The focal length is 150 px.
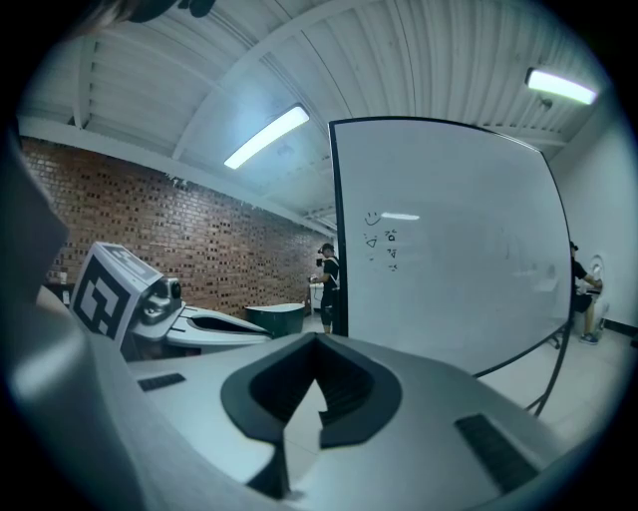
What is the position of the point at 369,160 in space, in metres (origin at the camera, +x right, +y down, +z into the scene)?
(0.152, -0.283, 0.395)

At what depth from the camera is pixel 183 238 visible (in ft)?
5.145

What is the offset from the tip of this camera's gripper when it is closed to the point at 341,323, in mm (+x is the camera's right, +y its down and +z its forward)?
(65, 122, 250)

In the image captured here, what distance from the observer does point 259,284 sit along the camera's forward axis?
2.628 m

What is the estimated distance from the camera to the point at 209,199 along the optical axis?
6.266 ft

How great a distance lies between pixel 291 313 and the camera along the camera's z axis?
2.423m

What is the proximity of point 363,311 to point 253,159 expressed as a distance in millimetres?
2583

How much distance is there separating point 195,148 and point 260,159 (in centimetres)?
97.6

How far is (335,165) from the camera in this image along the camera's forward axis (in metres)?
0.417

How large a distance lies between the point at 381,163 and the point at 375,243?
24.6 centimetres

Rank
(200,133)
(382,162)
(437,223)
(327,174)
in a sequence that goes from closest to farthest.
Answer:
(437,223) → (382,162) → (200,133) → (327,174)

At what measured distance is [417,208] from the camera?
0.353 meters

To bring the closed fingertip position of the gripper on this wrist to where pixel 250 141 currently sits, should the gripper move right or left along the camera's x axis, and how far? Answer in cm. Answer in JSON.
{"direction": "left", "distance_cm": 68.3}

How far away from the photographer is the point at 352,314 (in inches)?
14.16

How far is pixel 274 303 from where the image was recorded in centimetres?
287.3

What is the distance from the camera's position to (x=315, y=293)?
366.6cm

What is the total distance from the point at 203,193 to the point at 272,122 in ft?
4.994

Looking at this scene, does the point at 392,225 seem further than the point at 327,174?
No

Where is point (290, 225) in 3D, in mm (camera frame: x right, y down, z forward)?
(-683, -715, 3587)

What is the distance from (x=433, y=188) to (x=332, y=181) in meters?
2.716

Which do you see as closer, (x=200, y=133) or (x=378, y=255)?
(x=378, y=255)

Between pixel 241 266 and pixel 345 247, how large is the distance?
2.393 m

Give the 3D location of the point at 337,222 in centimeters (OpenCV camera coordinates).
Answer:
(5.1, -8.7, 39.6)

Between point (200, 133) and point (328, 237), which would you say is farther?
point (328, 237)

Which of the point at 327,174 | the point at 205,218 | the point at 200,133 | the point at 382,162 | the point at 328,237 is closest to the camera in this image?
the point at 382,162

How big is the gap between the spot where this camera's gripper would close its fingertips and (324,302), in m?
2.173

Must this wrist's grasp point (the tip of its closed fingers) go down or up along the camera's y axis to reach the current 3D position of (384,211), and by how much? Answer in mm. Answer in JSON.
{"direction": "up", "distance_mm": 168}
